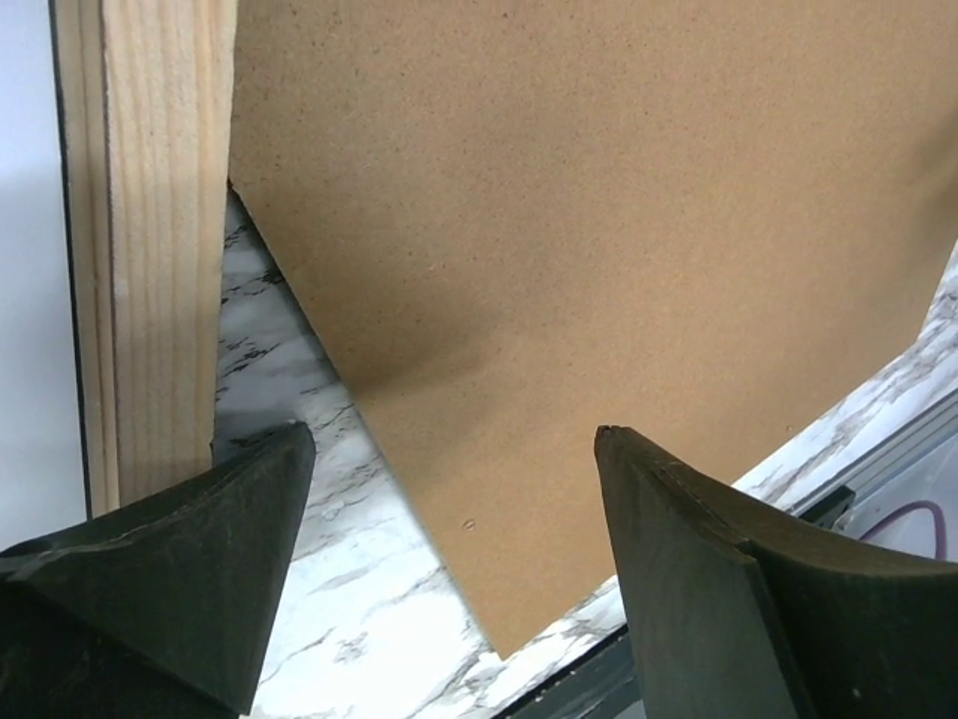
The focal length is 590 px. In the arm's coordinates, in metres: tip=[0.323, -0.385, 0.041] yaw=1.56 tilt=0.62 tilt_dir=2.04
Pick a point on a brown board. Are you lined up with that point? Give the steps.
Brown board: at (550, 220)
Spot straight below the gripper: (419, 397)
Gap right in the image ≈ 0.041 m
Gap up in the image ≈ 0.043 m
Image right, in the arm's axes = (cos(yaw), sin(yaw)) = (cos(1.56), sin(1.56)) = (0.011, 1.000)
Image up, in the arm's axes = (-sin(yaw), cos(yaw)) = (-1.000, 0.011)
Move = gap right × image right + gap up × image up = 0.041 × (0.011, 1.000) + 0.043 × (-1.000, 0.011) = (-0.043, 0.041) m
New position = tip + move = (0.323, -0.385) + (-0.043, 0.041) = (0.280, -0.344) m
Length of the move = √((-0.043)² + 0.041²) = 0.059 m
Lined up (within 0.02 m)? 0.059 ≥ 0.02, so no
